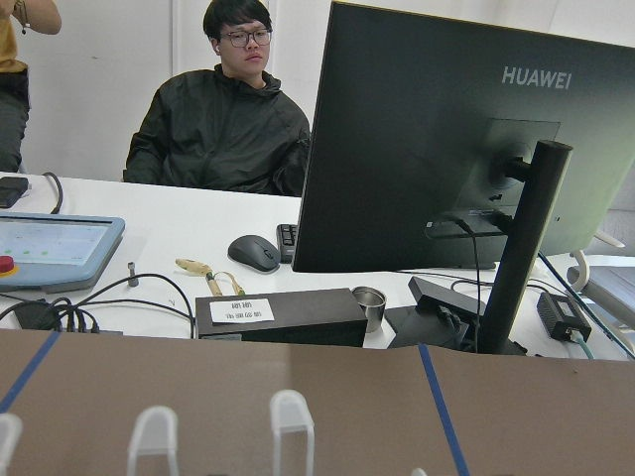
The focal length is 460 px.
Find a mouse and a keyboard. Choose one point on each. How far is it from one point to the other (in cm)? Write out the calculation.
Mouse: pixel (250, 250), depth ≈ 84.4 cm
Keyboard: pixel (285, 232), depth ≈ 94.0 cm
Gap in the image plane ≈ 6.6 cm
Depth gap = 94.0 − 84.4 = 9.6 cm
Straight-line distance = √(gap in the image plane² + depth gap²) = √(6.6² + 9.6²) = 11.6 cm
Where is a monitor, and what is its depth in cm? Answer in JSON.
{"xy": [433, 103], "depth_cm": 51.4}
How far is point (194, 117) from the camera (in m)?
1.414
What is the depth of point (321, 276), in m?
0.845
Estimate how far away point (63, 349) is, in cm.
46.2
